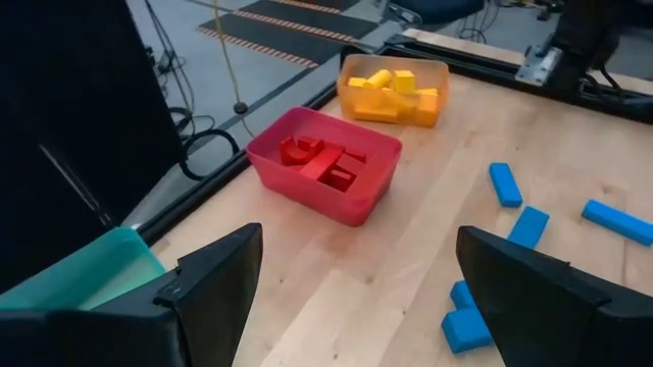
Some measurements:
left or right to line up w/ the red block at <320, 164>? left
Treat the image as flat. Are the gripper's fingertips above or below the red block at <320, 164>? below
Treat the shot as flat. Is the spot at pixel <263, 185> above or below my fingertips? above
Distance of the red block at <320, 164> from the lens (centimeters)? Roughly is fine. 46
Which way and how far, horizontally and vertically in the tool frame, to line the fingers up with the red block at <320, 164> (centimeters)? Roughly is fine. left 2, down 7
